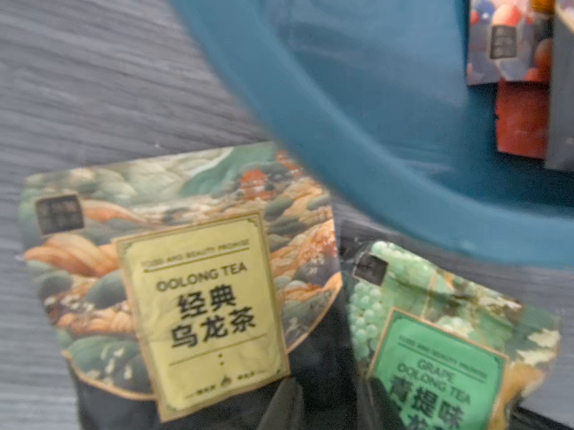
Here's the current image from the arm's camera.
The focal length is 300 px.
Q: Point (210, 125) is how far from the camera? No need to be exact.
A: 89 millimeters
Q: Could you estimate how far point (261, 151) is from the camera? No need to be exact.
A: 87 millimeters
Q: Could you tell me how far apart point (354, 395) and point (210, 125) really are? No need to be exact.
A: 83 millimeters
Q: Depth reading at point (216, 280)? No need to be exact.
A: 81 millimeters
